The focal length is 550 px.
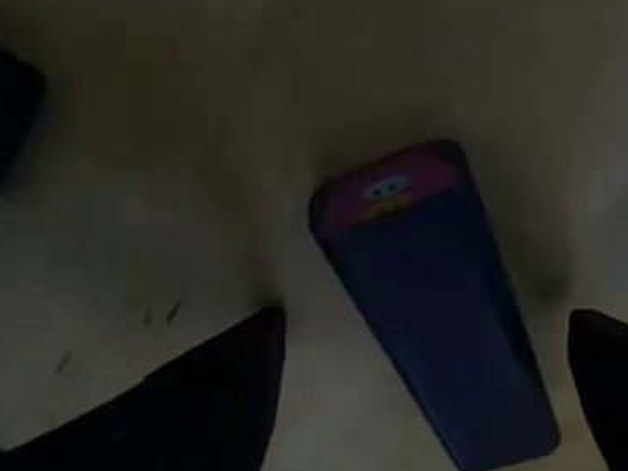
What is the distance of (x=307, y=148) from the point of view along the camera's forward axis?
0.272 ft

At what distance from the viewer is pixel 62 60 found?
0.075 m

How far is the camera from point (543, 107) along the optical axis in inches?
3.07

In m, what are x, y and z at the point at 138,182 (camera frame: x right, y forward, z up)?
(-0.026, 0.087, 0.008)

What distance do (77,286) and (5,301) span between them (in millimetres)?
13

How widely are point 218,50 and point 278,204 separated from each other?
26 millimetres

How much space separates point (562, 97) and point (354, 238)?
0.120ft

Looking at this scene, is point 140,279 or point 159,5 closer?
point 159,5

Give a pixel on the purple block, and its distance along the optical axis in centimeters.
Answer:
(431, 300), 8.7 centimeters

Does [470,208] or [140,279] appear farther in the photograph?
[140,279]

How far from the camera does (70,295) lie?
0.100 meters

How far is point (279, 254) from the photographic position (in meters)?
0.095

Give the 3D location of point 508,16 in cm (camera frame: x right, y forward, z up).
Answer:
(2.6, 7.0, 2.9)

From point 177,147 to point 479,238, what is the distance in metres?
0.046

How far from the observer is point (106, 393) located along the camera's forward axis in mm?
118

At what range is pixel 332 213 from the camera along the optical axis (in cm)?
8.2

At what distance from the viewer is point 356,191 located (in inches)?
3.23

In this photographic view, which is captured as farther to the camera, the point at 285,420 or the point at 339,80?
the point at 285,420
